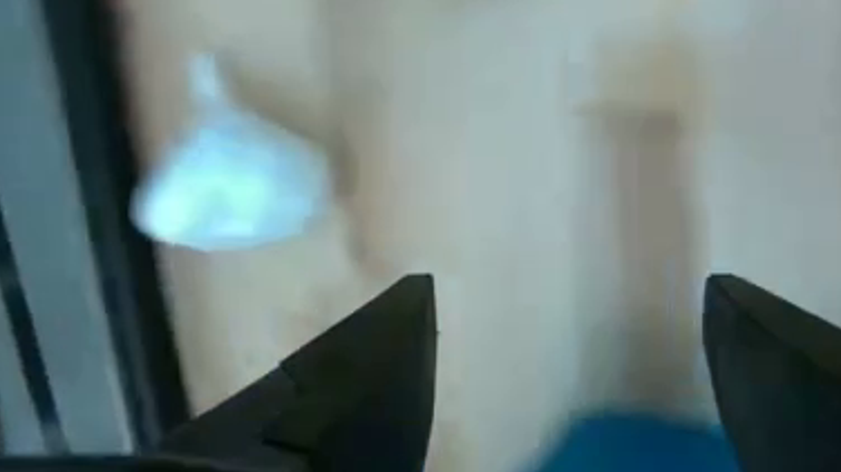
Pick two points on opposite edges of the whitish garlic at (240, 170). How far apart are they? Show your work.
Physical size ≈ 5.9 cm
Endpoints: (175, 143), (328, 206)
Size in pixels = √((328 - 175)² + (206 - 143)²) = 165 px
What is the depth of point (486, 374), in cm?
27.6
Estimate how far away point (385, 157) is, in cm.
26.6
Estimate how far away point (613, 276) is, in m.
0.249
